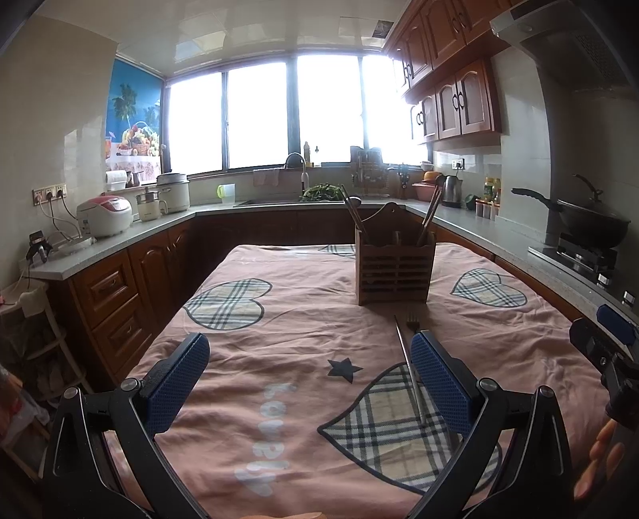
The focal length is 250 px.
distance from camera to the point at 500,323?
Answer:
It's roughly 33.4 centimeters from the lens.
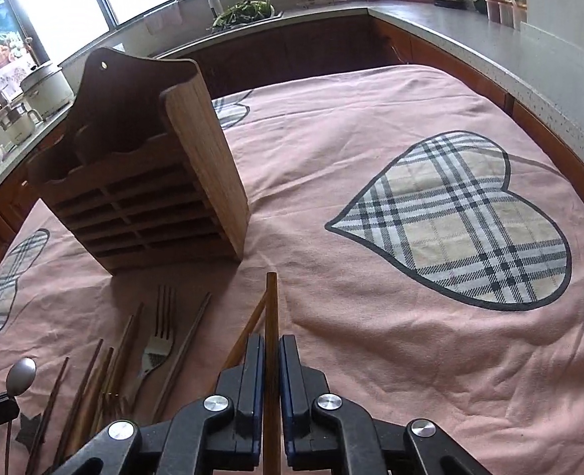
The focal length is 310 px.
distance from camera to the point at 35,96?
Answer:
It's roughly 107.6 centimeters from the lens.
